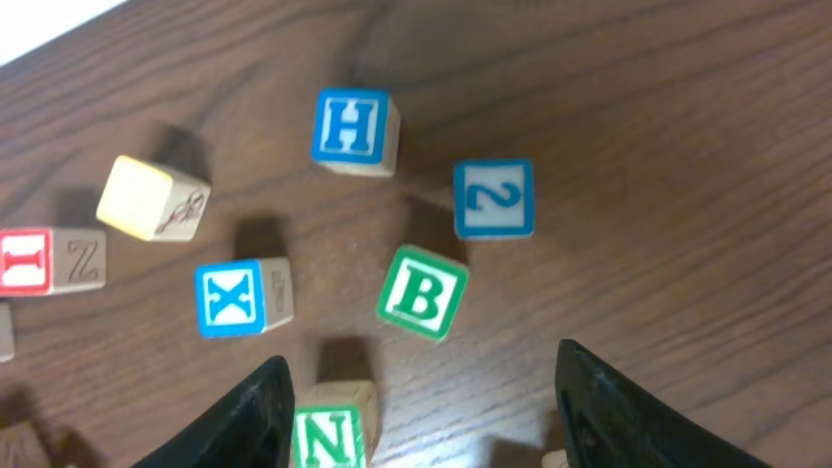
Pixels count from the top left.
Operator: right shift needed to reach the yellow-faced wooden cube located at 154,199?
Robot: no
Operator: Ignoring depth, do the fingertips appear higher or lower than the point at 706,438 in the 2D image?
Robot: higher
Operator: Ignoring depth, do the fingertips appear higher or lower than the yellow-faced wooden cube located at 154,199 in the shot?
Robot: lower
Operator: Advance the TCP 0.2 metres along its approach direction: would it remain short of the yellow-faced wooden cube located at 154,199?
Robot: no
